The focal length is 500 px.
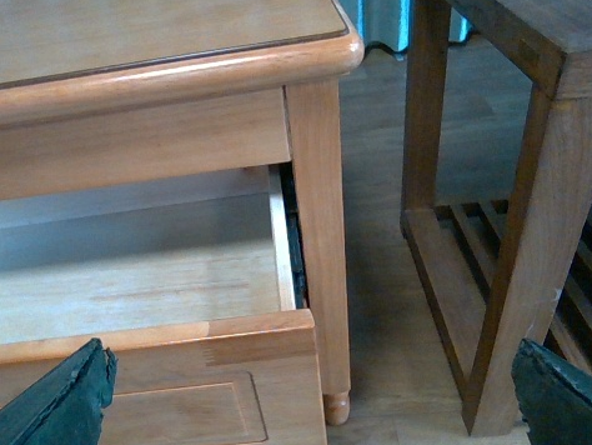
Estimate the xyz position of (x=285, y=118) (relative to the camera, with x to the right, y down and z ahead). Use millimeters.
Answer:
(-8, -74, 355)

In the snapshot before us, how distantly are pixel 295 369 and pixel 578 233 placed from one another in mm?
274

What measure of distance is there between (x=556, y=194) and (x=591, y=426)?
1.130 ft

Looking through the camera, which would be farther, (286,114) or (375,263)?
(375,263)

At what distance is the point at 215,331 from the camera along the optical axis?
259mm

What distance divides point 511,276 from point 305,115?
0.233 metres

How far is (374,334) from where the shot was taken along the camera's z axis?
743 millimetres

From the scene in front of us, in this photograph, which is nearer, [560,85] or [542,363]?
[542,363]

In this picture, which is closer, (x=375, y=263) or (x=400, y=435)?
(x=400, y=435)

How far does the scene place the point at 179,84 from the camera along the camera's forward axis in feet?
1.058

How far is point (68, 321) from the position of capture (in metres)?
0.418

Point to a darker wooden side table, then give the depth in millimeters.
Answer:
(558, 146), 363 millimeters

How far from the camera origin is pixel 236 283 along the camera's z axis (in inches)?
17.09

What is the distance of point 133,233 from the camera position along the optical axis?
1.659 ft

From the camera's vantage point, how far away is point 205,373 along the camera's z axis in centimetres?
27.3

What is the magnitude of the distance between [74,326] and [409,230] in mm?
586

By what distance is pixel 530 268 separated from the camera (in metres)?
0.433

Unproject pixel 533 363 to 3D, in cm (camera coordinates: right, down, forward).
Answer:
(4.5, 2.7, 9.6)
